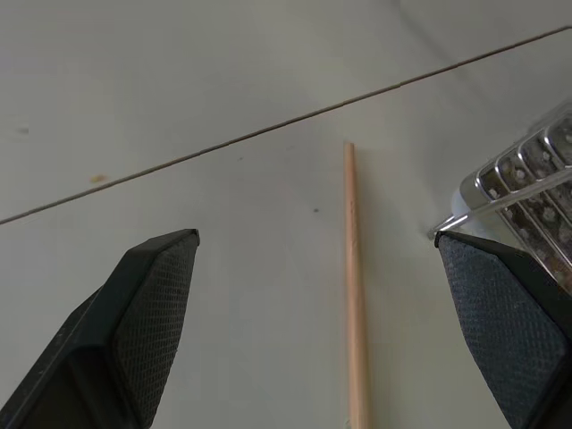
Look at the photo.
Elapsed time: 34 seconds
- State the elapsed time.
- The elapsed time is 34 seconds.
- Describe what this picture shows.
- Two dark gripper fingers reach over a pale surface with a thin wooden-looking stick on it, a thin brown line running across it, and part of a clear or metallic slotted rack-like object at the right.
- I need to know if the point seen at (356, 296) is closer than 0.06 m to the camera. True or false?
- false
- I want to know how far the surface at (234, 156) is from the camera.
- 0.162 m
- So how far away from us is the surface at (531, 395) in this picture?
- 0.063 m
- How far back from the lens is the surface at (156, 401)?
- 0.072 m
